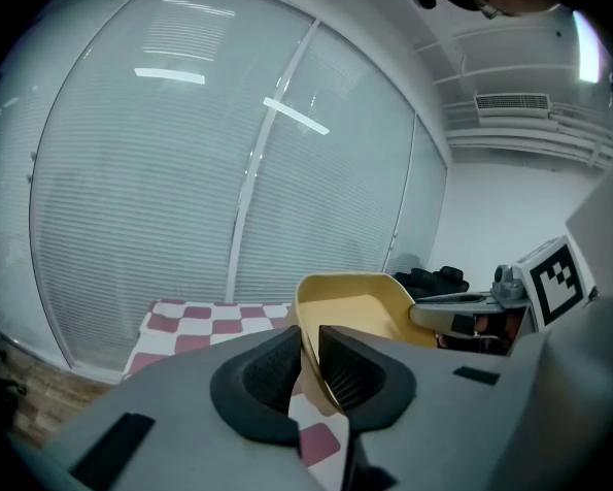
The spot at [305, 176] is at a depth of 68 cm.
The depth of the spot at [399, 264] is 126 cm.
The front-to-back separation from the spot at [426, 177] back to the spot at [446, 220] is 33 cm.
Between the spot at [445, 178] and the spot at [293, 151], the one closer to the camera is the spot at [293, 151].
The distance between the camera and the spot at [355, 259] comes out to 96 cm.
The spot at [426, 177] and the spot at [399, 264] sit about 88 cm from each other.
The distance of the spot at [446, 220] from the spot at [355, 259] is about 159 cm.
